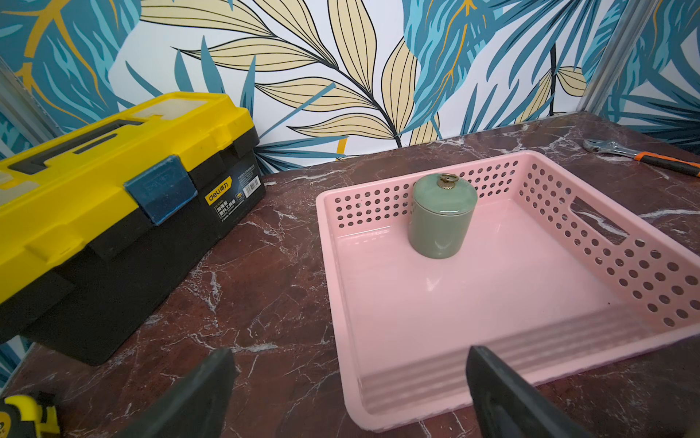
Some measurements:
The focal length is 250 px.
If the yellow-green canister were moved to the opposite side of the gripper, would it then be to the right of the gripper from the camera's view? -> No
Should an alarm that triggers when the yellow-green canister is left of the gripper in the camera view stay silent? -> Yes
